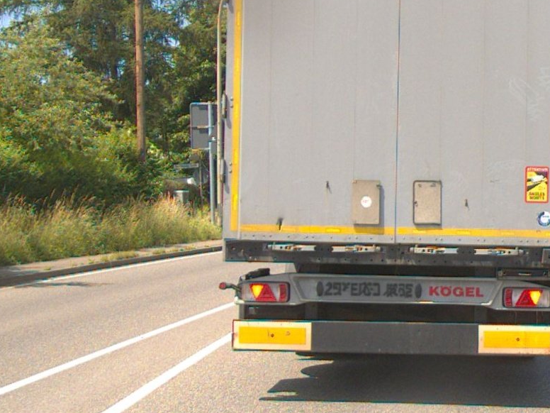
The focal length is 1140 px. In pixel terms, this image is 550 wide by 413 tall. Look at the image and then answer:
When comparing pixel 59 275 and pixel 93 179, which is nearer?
pixel 59 275

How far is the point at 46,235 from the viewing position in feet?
78.5

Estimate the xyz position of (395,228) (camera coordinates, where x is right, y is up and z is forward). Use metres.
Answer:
(0.86, -0.15, 8.19)

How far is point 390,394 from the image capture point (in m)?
8.80

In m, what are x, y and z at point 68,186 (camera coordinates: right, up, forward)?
(-4.81, 0.47, 28.08)

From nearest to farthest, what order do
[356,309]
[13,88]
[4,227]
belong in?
[356,309] → [4,227] → [13,88]

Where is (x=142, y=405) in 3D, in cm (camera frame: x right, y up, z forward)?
(-93, -136, 848)

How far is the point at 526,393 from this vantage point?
8537mm

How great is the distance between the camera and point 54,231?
24.4m

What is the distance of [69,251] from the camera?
2474cm

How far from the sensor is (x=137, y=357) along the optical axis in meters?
10.9

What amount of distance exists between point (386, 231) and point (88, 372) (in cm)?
318

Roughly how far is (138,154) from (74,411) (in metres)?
26.4

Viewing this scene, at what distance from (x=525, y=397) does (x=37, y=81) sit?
22.4 metres

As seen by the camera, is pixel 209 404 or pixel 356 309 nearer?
pixel 209 404

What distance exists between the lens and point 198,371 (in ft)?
32.8

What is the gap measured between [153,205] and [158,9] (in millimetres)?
11985

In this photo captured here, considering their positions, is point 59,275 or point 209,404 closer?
point 209,404

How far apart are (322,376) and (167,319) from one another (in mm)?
4912

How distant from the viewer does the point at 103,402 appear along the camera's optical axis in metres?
8.56

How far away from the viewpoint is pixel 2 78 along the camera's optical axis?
86.6 ft

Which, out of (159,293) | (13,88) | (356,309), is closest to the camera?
(356,309)

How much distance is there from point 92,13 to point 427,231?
3282 cm
